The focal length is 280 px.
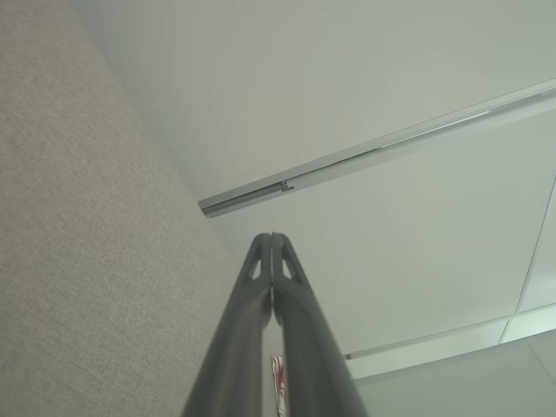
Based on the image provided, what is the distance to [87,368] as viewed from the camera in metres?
0.170

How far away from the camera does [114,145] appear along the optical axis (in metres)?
0.282

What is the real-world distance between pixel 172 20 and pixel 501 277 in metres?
1.330

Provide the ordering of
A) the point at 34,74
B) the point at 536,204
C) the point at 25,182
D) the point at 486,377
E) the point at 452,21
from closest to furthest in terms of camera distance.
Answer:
the point at 25,182 → the point at 34,74 → the point at 452,21 → the point at 536,204 → the point at 486,377

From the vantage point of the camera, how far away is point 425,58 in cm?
61.9

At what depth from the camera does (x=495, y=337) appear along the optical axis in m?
1.295

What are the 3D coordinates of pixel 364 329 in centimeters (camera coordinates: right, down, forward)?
(37.0, 52.6, 121.2)

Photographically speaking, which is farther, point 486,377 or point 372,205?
point 486,377

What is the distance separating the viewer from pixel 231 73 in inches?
23.82

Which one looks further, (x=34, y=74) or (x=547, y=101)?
(x=547, y=101)

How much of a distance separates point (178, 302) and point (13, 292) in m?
0.157

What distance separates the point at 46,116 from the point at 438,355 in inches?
63.02

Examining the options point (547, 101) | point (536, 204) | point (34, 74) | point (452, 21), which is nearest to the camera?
point (34, 74)

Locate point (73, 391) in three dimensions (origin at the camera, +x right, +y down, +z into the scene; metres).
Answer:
(-0.120, 0.108, 0.157)

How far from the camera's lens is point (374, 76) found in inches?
25.00

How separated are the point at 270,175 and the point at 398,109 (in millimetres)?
348

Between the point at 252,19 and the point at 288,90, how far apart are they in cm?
14.9

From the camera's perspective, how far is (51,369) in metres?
0.150

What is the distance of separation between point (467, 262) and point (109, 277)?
114.0cm

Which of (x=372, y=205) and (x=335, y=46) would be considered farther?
(x=372, y=205)

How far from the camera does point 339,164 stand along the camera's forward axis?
769mm

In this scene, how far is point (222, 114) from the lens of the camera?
2.147 ft

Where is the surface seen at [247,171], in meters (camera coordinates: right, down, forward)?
(-0.081, -0.096, 0.750)
